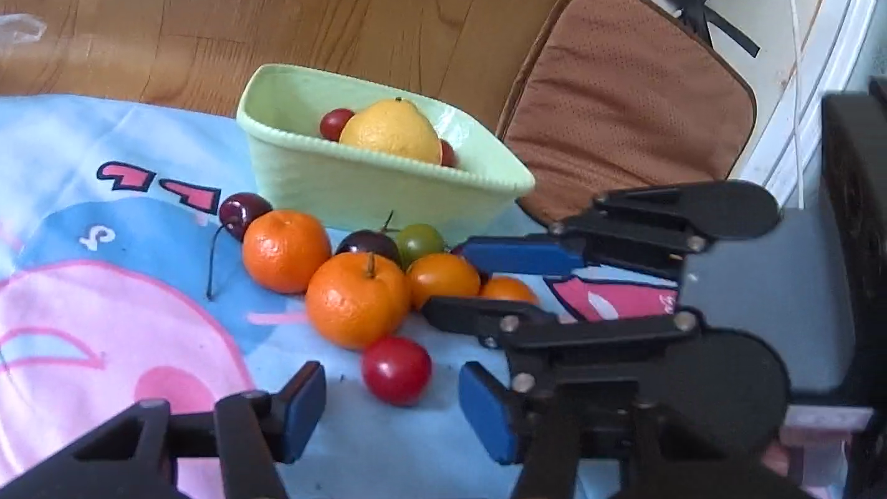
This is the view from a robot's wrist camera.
Discarding the one that sits lower in the picture, which of the red tomato at pixel (396, 370) or the orange tomato at pixel (442, 279) is kept?
Answer:
the orange tomato
To drag a selection box from the center of the red tomato at pixel (396, 370) to the center of the lemon at pixel (392, 139) in top-origin pixel coordinates, would the y displacement be negative or positive?
Answer:
negative
If the photo were rotated 360 degrees, which side would the blue cartoon cloth at pixel (46, 186) end up on, left or right?
Answer:
left
